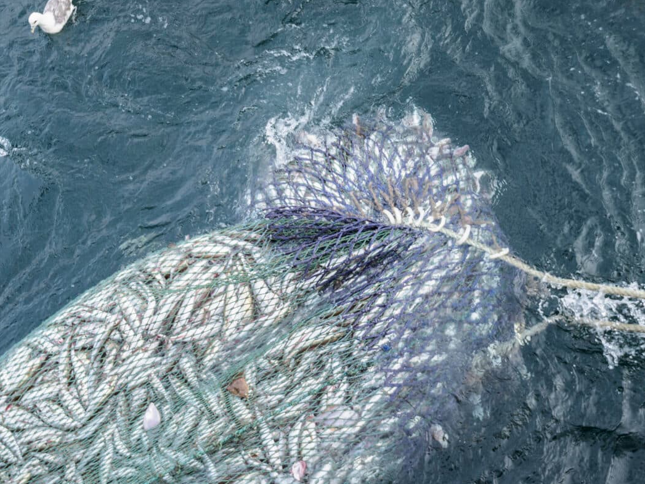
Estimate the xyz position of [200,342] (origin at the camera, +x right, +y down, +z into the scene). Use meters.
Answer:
(-0.71, 0.57, 5.32)

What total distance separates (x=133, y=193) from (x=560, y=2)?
12.1ft

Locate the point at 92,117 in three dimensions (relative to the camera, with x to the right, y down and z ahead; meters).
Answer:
(-2.03, -1.09, 7.78)

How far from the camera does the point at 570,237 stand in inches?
243

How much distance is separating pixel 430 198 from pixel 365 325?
89 cm

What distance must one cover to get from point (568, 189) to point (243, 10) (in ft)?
10.8

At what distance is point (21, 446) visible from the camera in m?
5.20

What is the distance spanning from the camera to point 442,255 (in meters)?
5.38

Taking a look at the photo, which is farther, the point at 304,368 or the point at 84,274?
the point at 84,274

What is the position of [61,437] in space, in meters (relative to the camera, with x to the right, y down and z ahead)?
(-1.49, 1.11, 5.20)

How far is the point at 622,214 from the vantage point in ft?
20.4

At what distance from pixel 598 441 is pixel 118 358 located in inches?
107

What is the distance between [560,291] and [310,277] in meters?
1.56

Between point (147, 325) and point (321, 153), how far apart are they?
67.3 inches

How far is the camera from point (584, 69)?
689cm

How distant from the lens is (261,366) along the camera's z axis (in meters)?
5.29

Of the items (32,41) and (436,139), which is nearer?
(436,139)

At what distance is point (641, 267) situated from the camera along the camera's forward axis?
5969mm

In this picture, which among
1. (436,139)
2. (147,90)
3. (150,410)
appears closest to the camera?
(150,410)

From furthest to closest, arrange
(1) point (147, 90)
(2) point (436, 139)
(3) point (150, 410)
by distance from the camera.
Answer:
(1) point (147, 90), (2) point (436, 139), (3) point (150, 410)

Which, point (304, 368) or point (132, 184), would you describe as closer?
point (304, 368)

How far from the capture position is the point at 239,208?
664 centimetres

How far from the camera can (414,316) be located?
5.34m
